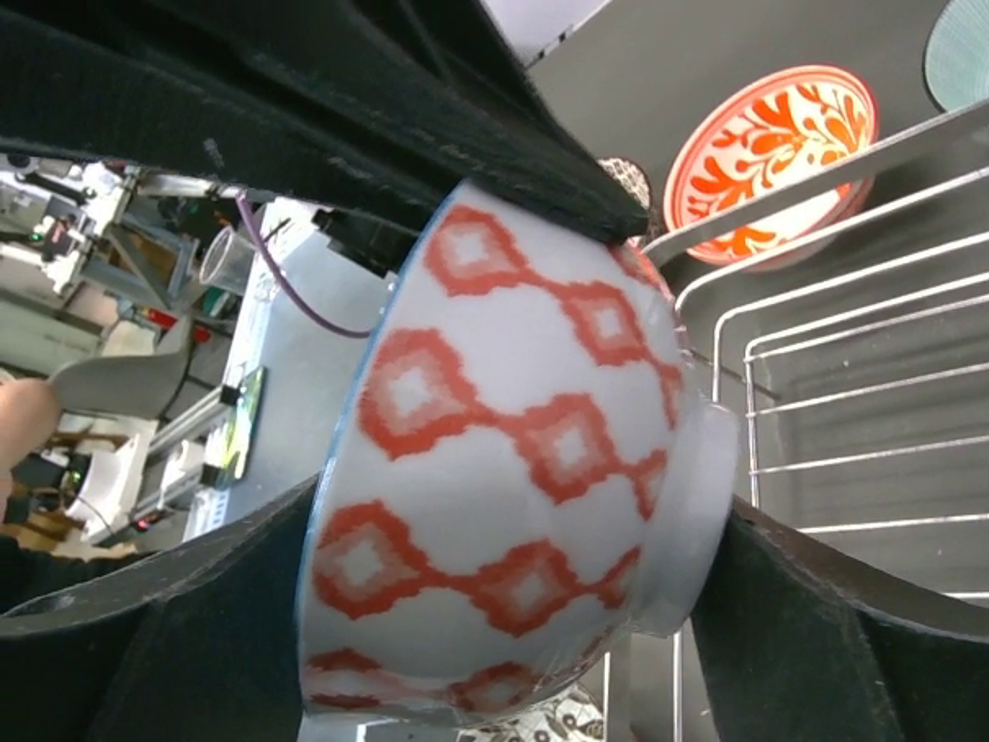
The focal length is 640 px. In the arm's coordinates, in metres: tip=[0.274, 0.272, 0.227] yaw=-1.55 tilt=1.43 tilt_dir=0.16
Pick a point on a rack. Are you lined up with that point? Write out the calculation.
Rack: at (891, 363)
Where the gripper would land if it went straight down: (823, 612)
Error right in the picture ≈ 0.056 m
Error up in the picture ≈ 0.109 m
Picture right, in the arm's axes = (cos(yaw), sin(yaw)) = (cos(-1.55), sin(-1.55)) = (0.021, -1.000)
Picture up, in the arm's axes = (-sin(yaw), cos(yaw)) = (1.000, 0.021)
Move = error right * picture right + error up * picture up = 0.056 * (0.021, -1.000) + 0.109 * (1.000, 0.021) = (0.110, -0.054) m
New position = tip + move = (0.274, 0.272) + (0.110, -0.054) = (0.384, 0.218) m
Length of the move = sqrt(0.110^2 + (-0.054)^2) = 0.123 m
Lined up (within 0.02 m)? 0.123 >= 0.02, so no
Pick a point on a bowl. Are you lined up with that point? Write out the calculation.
Bowl: at (525, 491)
Where the gripper would land if it went straight down: (823, 612)
Error right in the picture ≈ 0.043 m (as if seen from straight overhead; perspective puts the point's pixel left of the landing spot)
Error up in the picture ≈ -0.024 m (as if seen from straight overhead; perspective puts the point's pixel above the landing spot)
Picture right, in the arm's axes = (cos(yaw), sin(yaw)) = (cos(-1.55), sin(-1.55)) = (0.021, -1.000)
Picture up, in the arm's axes = (-sin(yaw), cos(yaw)) = (1.000, 0.021)
Move = error right * picture right + error up * picture up = 0.043 * (0.021, -1.000) + (-0.024) * (1.000, 0.021) = (-0.023, -0.044) m
New position = tip + move = (0.274, 0.272) + (-0.023, -0.044) = (0.251, 0.228) m
Length of the move = sqrt((-0.023)^2 + (-0.044)^2) = 0.050 m
Lined up (within 0.02 m)? 0.050 >= 0.02, so no
